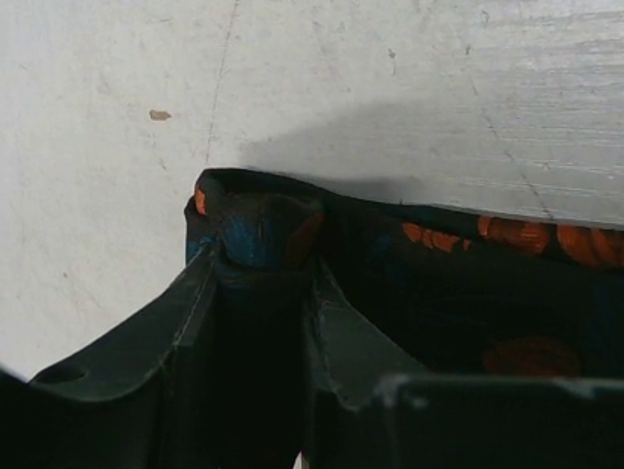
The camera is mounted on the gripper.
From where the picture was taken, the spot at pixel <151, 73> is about 195 millimetres away.
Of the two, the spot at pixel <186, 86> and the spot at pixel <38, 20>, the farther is the spot at pixel <38, 20>.
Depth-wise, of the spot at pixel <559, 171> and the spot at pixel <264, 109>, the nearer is the spot at pixel <559, 171>.
